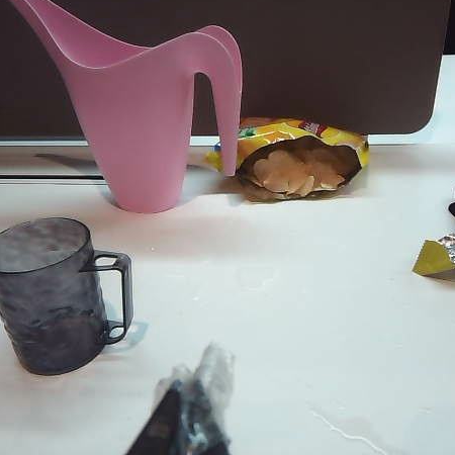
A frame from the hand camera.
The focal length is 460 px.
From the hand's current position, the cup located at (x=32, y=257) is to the left.
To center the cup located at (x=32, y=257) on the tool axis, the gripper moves 6 inches left and 6 inches down.
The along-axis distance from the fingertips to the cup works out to 9 inches.
